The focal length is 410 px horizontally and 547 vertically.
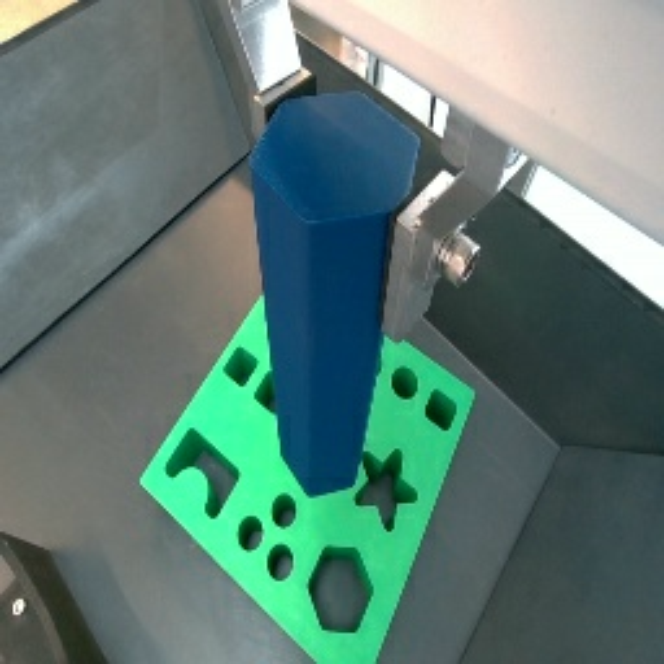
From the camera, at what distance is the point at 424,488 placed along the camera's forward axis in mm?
361

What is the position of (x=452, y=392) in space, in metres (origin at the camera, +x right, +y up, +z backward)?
(0.126, -0.045, -0.398)

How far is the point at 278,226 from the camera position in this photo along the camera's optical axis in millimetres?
121

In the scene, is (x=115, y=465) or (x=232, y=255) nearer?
(x=115, y=465)

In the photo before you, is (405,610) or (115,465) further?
(115,465)

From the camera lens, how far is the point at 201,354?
465 mm

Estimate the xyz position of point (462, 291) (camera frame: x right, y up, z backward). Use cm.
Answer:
(15.1, 3.3, -44.0)

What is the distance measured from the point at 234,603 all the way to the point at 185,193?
0.385 metres

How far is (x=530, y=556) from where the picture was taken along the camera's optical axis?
1.218ft

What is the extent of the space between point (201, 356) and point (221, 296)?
2.53 inches

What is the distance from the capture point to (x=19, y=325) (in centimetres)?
45.3

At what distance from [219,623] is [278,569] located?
0.062 meters

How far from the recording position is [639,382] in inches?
13.75

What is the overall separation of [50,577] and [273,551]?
0.198 metres

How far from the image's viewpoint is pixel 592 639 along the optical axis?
30.2 cm

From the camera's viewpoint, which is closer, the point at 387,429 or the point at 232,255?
the point at 387,429

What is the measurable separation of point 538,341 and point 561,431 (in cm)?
8.4

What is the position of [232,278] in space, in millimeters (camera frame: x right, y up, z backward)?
(-115, 50, -506)

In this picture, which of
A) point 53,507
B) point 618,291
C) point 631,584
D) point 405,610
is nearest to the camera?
point 631,584

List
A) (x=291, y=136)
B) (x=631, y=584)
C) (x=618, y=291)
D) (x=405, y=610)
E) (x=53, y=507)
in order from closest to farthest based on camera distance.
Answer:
(x=291, y=136) → (x=631, y=584) → (x=618, y=291) → (x=405, y=610) → (x=53, y=507)

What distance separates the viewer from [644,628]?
11.35 inches

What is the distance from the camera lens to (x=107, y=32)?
0.490 meters

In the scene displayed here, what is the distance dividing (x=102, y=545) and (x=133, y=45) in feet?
1.451
